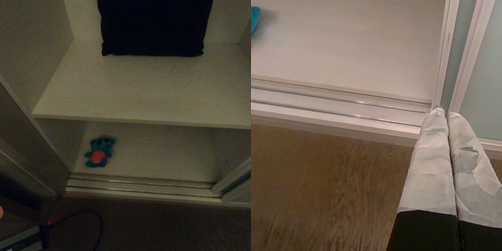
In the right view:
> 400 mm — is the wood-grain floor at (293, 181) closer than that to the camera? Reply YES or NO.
NO
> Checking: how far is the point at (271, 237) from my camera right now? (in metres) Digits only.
0.703
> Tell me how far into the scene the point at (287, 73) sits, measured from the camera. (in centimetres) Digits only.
81.7
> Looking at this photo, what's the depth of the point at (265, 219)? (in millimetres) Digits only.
725
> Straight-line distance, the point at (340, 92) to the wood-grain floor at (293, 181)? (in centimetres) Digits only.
26.5
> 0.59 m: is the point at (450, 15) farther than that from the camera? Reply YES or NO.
NO
